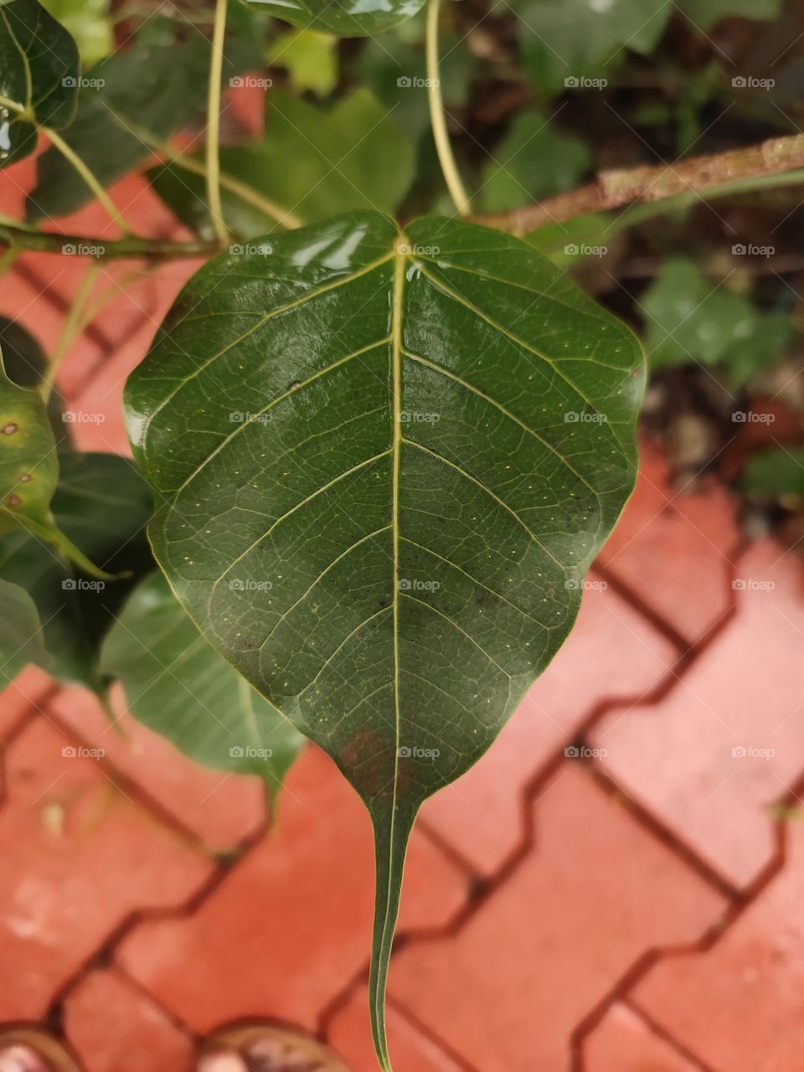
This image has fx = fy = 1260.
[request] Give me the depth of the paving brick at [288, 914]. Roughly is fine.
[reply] 709 mm
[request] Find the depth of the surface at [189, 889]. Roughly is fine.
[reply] 713 mm
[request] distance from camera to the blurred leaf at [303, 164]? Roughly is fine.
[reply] 507 mm
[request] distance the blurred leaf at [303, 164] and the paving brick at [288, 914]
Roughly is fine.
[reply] 417 mm
